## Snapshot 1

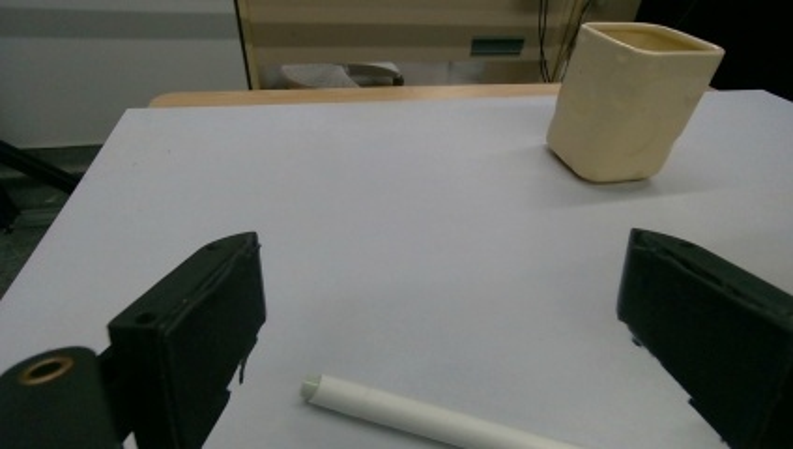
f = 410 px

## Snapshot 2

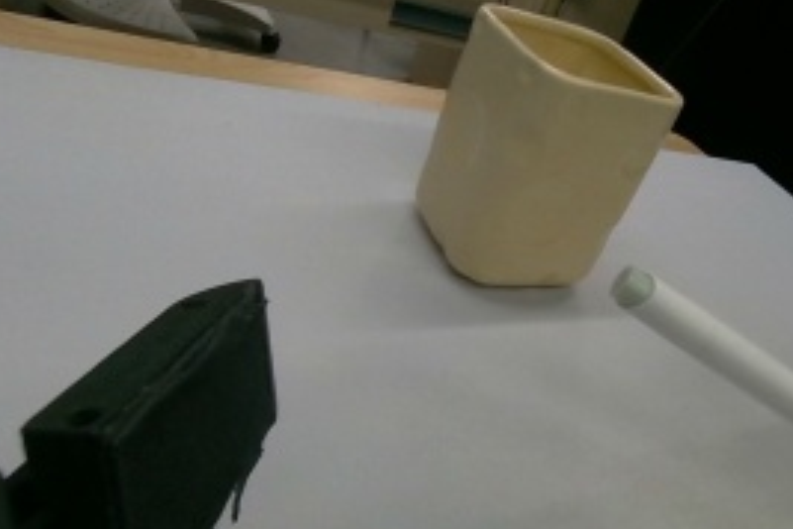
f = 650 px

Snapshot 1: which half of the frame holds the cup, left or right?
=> right
